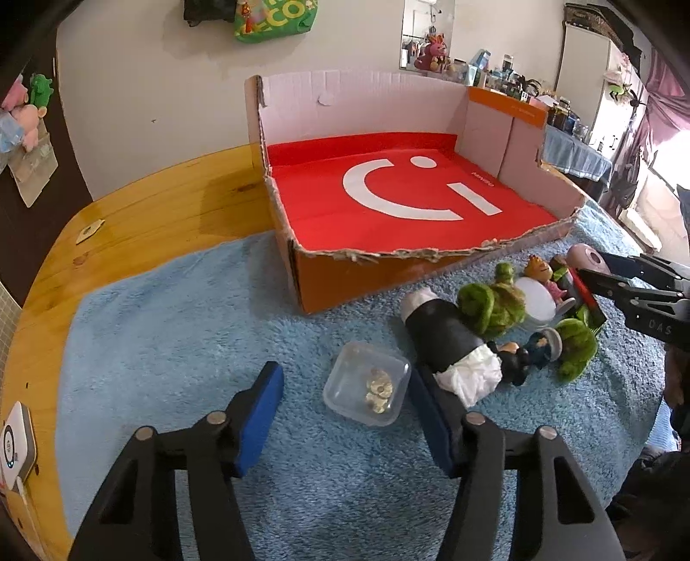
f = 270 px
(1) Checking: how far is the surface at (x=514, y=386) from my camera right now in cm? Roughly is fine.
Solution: 11
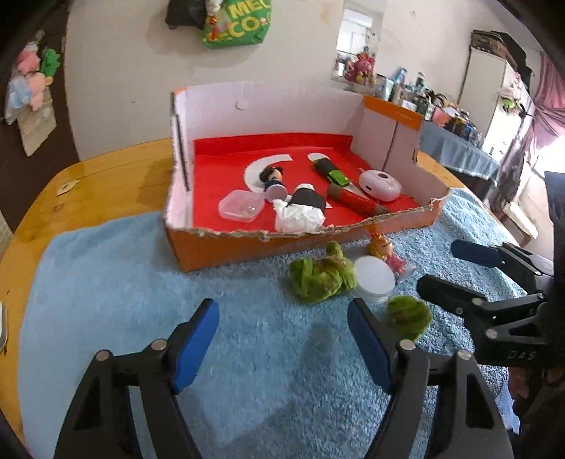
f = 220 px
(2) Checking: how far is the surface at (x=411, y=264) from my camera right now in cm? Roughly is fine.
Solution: 16
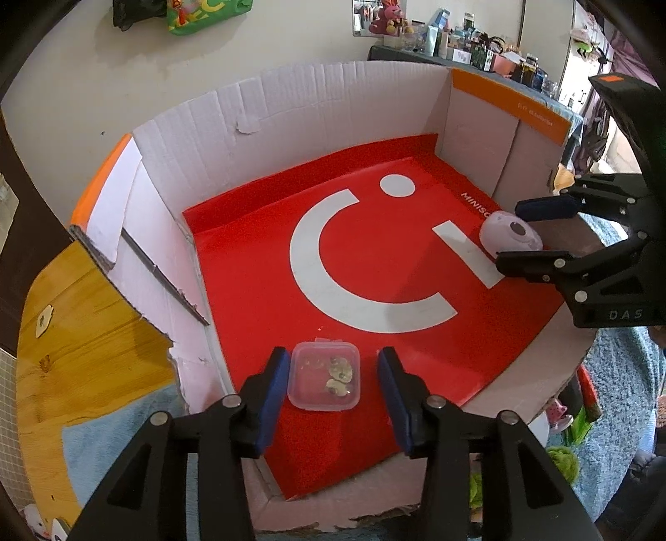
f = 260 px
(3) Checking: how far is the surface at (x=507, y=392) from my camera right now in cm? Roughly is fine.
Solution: 12
